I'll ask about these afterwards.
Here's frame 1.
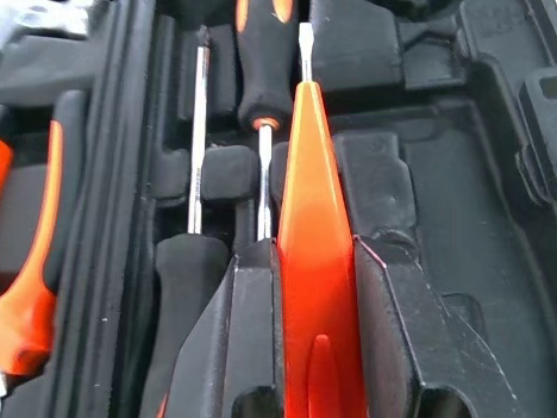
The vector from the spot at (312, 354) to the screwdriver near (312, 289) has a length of 0.5 inches.
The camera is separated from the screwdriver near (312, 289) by 3.5 inches.
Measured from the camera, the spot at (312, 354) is 3.3 inches away.
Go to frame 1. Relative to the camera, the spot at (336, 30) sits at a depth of 6.7 inches.
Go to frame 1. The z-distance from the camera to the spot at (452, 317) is 2.7 inches.
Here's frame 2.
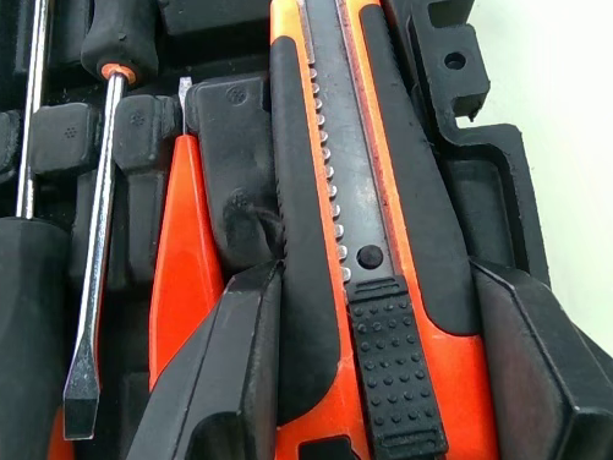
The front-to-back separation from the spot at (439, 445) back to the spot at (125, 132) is 1.8 inches.
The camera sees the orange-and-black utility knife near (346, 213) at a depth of 4.2 inches.
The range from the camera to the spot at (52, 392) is 4.2 inches.
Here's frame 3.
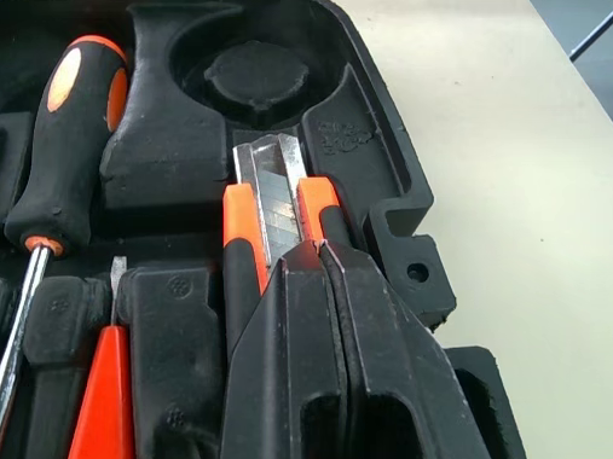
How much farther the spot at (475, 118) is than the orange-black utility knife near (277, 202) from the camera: 2.6 inches.
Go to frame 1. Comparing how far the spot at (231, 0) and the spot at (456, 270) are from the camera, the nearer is the spot at (456, 270).
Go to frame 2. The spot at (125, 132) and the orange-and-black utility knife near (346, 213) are 2.4 inches apart.
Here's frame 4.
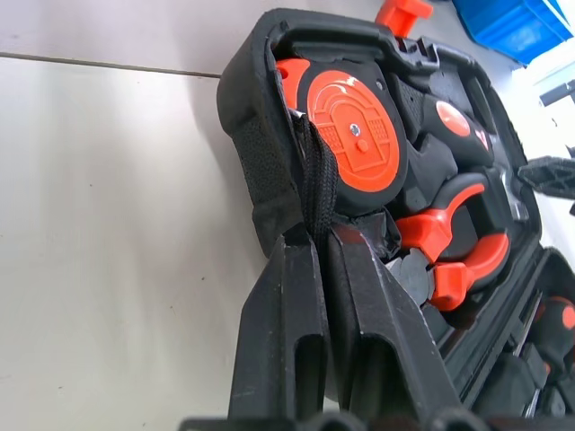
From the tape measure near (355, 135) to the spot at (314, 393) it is 3.6 inches.
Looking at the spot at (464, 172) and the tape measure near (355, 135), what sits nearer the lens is the tape measure near (355, 135).
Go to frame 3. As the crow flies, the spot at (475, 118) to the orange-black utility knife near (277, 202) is 4.1 inches.
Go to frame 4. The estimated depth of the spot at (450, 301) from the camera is 5.9 inches.
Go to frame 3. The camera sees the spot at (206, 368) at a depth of 3.9 inches.
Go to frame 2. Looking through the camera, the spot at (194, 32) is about 5.6 inches away.
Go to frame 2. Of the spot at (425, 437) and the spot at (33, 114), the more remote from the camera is the spot at (33, 114).
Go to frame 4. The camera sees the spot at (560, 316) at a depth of 9.1 inches.
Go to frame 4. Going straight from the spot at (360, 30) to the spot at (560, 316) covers 8.8 inches.
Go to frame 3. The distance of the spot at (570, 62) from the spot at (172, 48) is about 6.6 inches.
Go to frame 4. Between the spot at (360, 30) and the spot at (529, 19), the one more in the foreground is the spot at (360, 30).
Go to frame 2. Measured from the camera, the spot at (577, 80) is 5.4 inches away.
